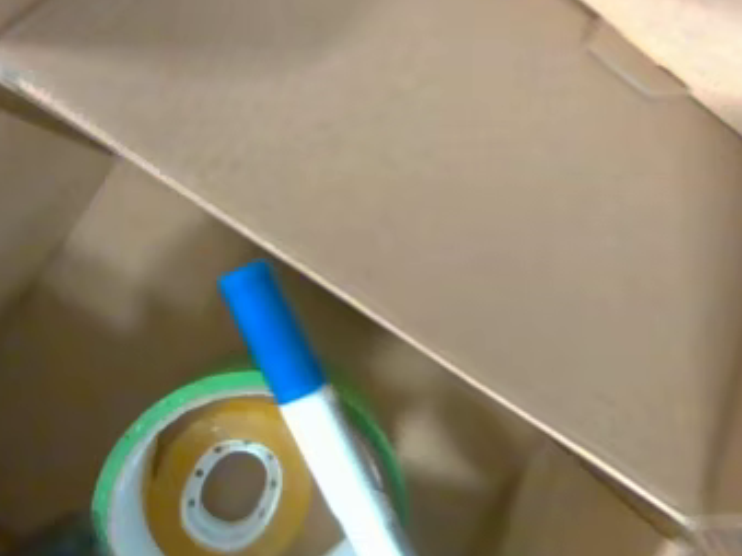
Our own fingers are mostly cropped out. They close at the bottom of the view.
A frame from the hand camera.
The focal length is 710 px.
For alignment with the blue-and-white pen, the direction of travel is left.
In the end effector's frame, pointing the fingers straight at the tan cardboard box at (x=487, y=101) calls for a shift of 0.5 inches to the right and 1.5 inches up.
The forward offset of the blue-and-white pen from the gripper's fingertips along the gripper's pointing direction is 3.8 inches.
